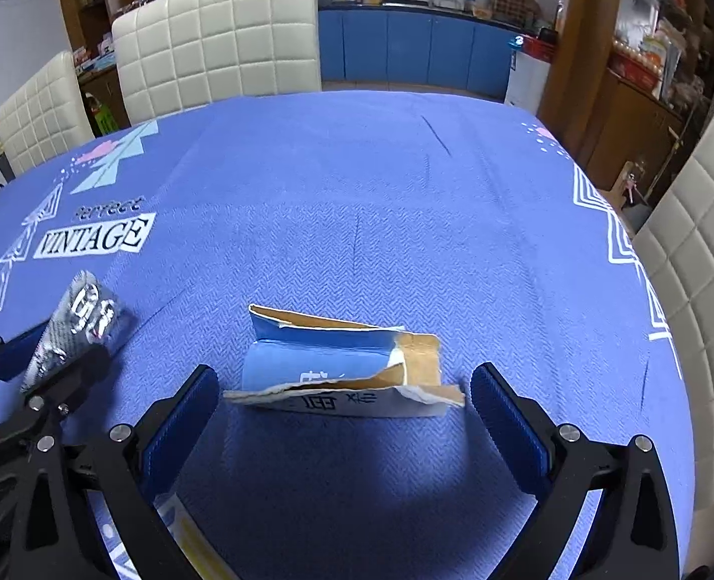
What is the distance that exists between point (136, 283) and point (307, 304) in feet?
0.365

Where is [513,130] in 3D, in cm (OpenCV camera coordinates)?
(16.3, -16.3, 25.9)

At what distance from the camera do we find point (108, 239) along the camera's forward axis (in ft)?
0.585

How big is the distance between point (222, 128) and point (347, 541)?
13.35 inches

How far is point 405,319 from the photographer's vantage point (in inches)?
5.57

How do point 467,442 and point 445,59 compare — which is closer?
point 467,442

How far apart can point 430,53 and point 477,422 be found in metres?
2.875

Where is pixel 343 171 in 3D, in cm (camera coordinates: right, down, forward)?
(-0.9, -8.3, 20.6)

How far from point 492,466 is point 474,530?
2.8 cm

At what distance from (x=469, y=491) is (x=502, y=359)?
6.1cm

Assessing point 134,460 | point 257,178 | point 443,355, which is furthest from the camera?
point 257,178

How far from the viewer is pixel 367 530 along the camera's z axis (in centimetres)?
9.0

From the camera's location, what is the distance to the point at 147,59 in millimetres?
338

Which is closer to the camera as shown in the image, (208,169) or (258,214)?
(258,214)

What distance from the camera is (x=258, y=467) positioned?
0.104 metres

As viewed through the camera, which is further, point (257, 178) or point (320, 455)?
point (257, 178)

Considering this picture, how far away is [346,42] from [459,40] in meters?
0.964

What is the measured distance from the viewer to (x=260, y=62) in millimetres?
384

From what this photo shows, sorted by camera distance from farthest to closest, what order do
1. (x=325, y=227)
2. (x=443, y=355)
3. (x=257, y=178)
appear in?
(x=257, y=178) → (x=325, y=227) → (x=443, y=355)

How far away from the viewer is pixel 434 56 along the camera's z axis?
2047 mm

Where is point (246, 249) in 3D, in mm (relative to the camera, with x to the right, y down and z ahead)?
(-63, -23, 167)

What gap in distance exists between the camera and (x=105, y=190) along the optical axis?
8.56 inches

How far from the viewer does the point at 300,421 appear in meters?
0.115
